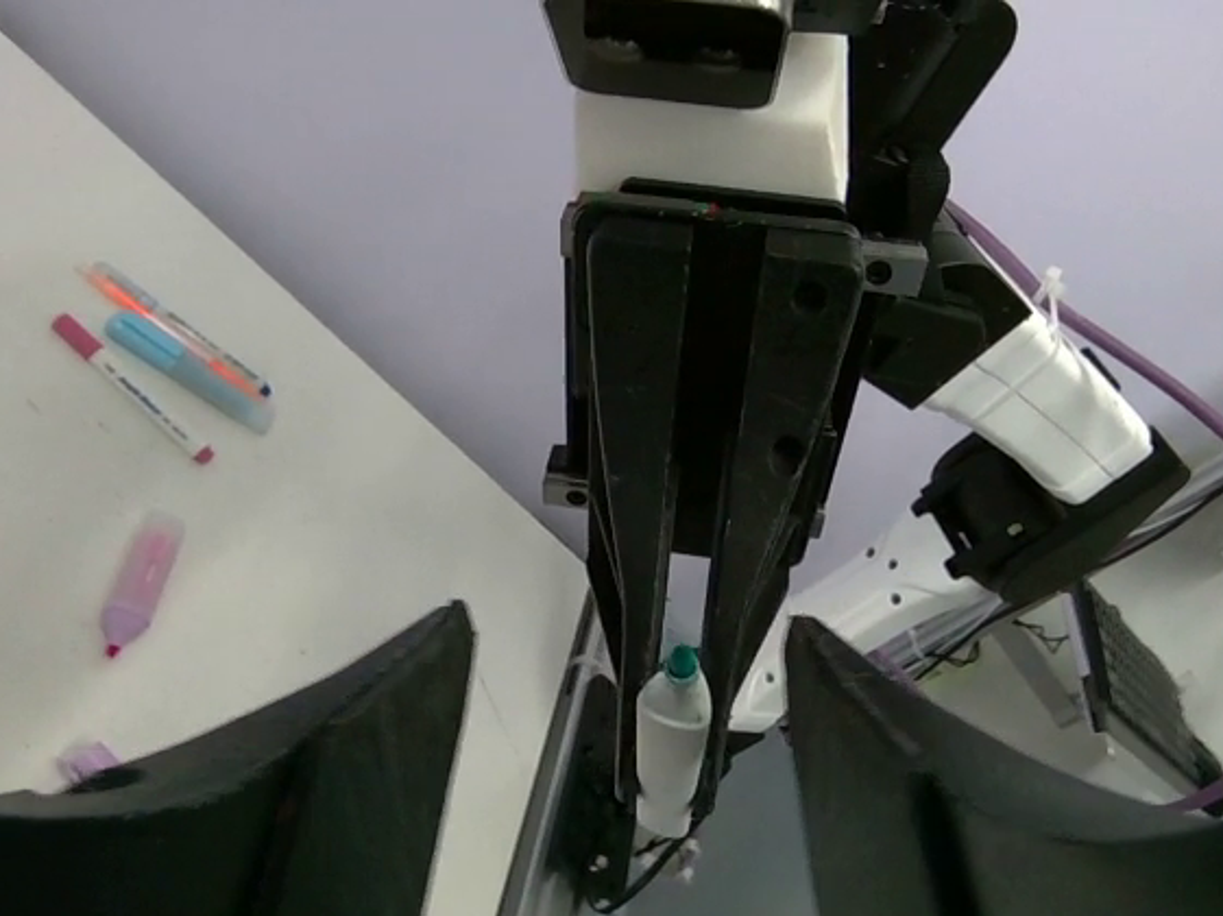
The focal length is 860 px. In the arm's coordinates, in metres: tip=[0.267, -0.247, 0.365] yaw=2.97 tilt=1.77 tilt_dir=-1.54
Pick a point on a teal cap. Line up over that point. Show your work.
Teal cap: pixel (685, 664)
Where the gripper would land: below the image
Offset right in the image ≈ 0.026 m
Offset up in the image ≈ 0.019 m
Image right, in the arm's axes = (cos(yaw), sin(yaw)) = (cos(2.97), sin(2.97)) = (-0.985, 0.171)
Image up, in the arm's axes = (-sin(yaw), cos(yaw)) = (-0.171, -0.985)
Move = offset right × image right + offset up × image up = 0.026 × (-0.985, 0.171) + 0.019 × (-0.171, -0.985) = (-0.029, -0.014) m
Goal = tip + move = (0.267, -0.247) + (-0.029, -0.014) = (0.238, -0.261) m
Distance to move = √((-0.029)² + (-0.014)²) = 0.032 m
Lined up to begin with (within 0.02 m)? 0.032 ≥ 0.02, so no
